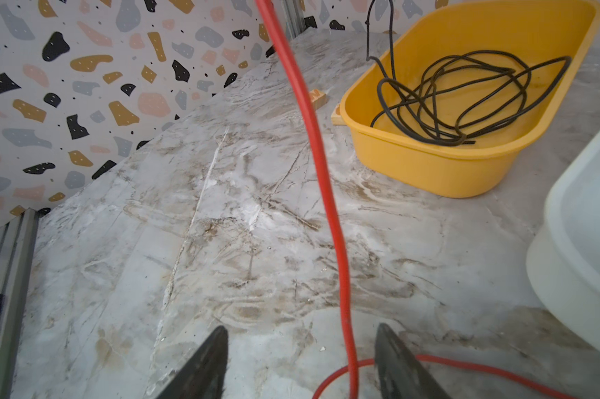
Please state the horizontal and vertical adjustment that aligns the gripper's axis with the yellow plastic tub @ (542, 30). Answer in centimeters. 26.5 centimeters right; 13.1 centimeters up.
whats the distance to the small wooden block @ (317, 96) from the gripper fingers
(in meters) 0.340 meters.
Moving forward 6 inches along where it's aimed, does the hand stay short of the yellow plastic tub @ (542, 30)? Yes.
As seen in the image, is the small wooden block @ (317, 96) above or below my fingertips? Above.
